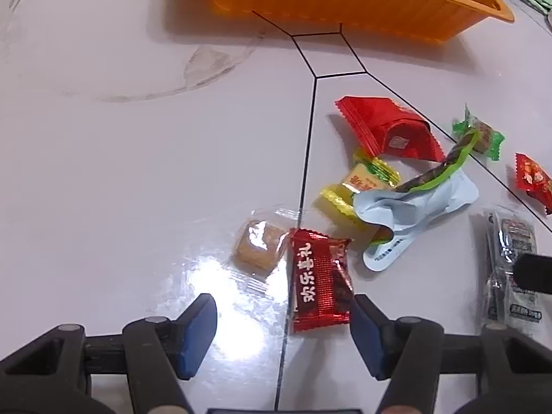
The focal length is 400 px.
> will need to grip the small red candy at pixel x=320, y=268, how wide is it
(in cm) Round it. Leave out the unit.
3
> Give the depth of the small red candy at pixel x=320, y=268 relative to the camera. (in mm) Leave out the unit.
192
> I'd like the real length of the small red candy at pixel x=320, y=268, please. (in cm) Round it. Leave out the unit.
5
